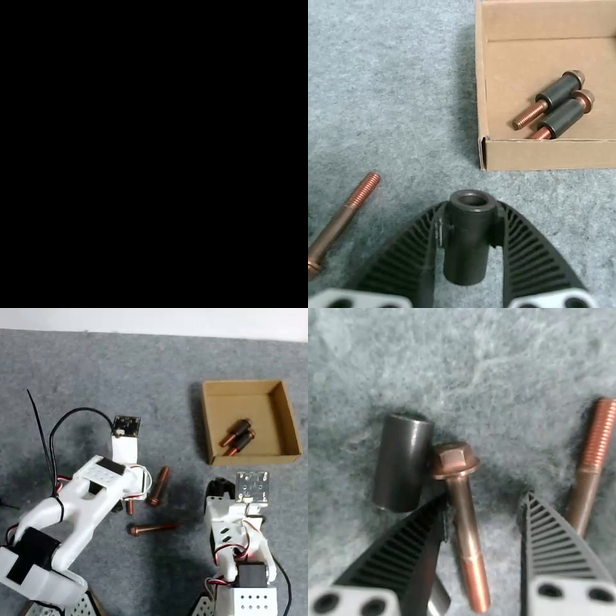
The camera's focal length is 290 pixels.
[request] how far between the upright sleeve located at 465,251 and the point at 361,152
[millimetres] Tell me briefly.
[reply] About 132 mm.
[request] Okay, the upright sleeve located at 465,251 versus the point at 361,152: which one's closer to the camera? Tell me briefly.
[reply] The upright sleeve located at 465,251 is in front.
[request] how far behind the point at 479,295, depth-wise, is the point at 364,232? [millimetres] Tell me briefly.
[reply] 25 mm farther.
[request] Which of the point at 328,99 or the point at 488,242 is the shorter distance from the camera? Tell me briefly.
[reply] The point at 488,242 is closest.
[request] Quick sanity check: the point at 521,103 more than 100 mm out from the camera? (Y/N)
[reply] Y
